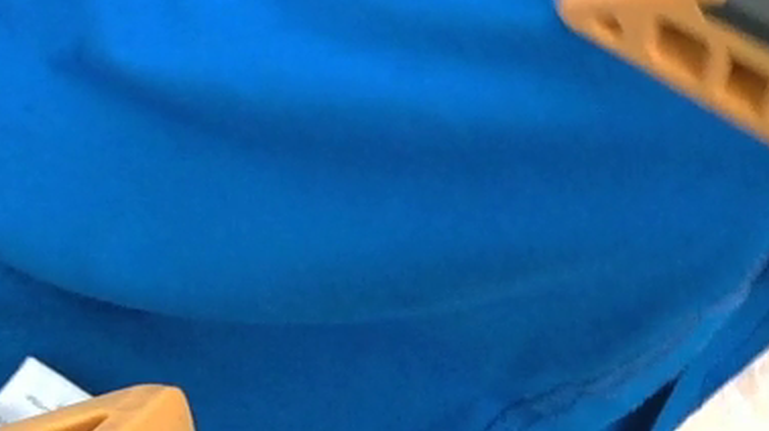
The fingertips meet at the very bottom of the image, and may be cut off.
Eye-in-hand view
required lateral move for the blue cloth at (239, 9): left
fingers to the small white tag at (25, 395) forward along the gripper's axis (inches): 3.6
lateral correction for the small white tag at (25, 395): left
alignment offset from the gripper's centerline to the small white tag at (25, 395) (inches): 4.9 left / 3.6 down
